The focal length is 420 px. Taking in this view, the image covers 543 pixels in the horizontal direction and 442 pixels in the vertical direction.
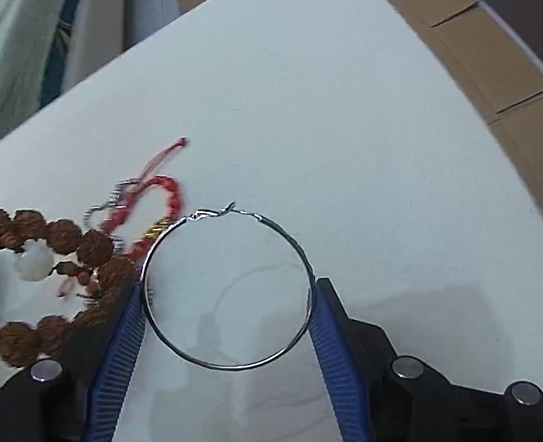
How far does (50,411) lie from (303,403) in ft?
0.344

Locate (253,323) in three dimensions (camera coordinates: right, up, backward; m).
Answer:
(-0.007, -0.043, -0.173)

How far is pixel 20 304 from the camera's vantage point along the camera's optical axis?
0.240 m

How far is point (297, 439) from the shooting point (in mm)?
144

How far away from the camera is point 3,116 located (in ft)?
1.627

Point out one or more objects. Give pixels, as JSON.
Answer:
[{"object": "silver hoop earring", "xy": [224, 286]}]

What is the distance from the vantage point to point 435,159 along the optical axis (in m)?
0.166

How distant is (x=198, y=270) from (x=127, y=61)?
198mm

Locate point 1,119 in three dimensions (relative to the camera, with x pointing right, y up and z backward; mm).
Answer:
(-377, 137, -491)

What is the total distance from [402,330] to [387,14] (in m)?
0.165

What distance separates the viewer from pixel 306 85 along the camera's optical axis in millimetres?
213

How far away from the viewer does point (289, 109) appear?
0.211m

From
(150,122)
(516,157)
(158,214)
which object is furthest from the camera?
(516,157)

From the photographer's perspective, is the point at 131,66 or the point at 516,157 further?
the point at 516,157

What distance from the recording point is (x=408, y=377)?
79mm

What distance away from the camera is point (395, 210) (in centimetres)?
16.6

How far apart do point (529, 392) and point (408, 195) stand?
0.105 m

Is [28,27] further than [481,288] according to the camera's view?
Yes
